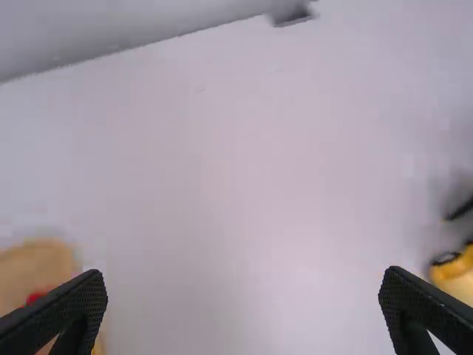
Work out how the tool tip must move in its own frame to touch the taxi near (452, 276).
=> It's 0.197 meters right, 0.127 meters down and 0.132 meters forward in the gripper's frame.
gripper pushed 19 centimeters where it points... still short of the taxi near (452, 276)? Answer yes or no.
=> no
